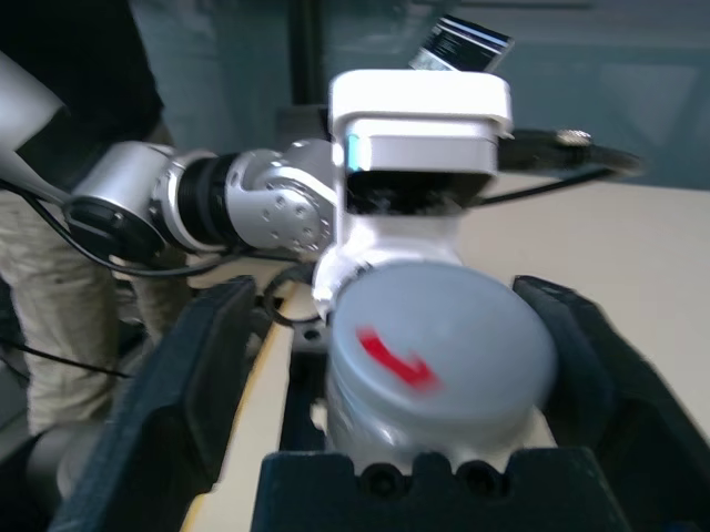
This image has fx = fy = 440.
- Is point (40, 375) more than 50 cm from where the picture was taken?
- Yep
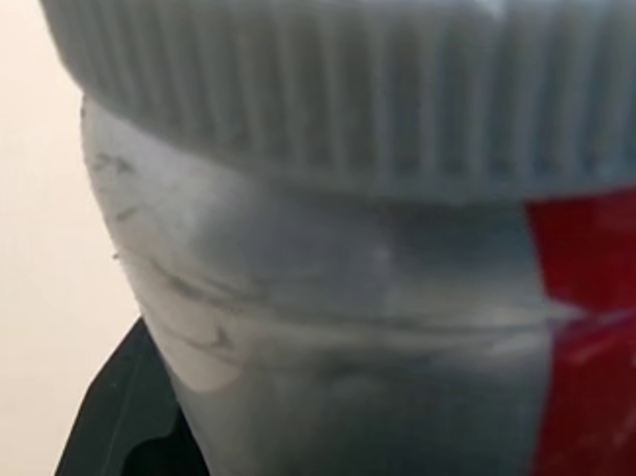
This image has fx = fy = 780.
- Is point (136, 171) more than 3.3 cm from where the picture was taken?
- Yep
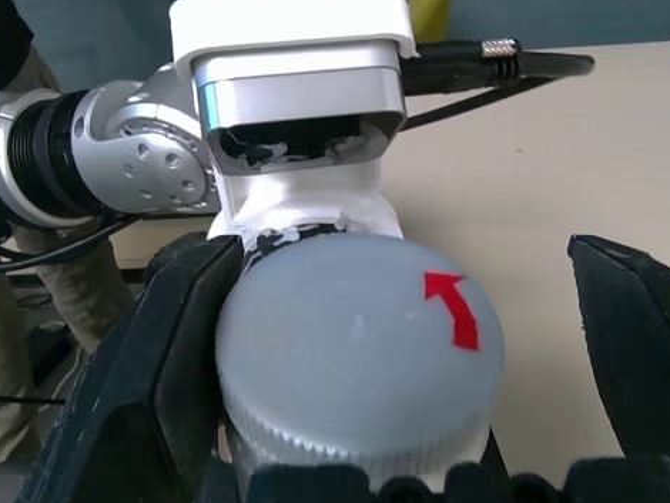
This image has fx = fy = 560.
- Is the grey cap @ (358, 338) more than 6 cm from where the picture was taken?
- Yep
